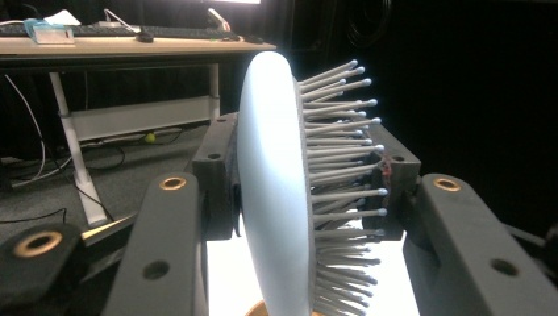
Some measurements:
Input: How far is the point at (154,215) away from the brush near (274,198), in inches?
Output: 1.2 in.
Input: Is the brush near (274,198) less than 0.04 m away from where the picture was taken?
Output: No.
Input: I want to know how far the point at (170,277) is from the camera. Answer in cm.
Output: 5.2 cm.
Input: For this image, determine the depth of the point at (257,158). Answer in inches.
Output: 3.1 in.
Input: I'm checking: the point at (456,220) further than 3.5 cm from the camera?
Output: Yes.
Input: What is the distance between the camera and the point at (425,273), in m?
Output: 0.073 m.
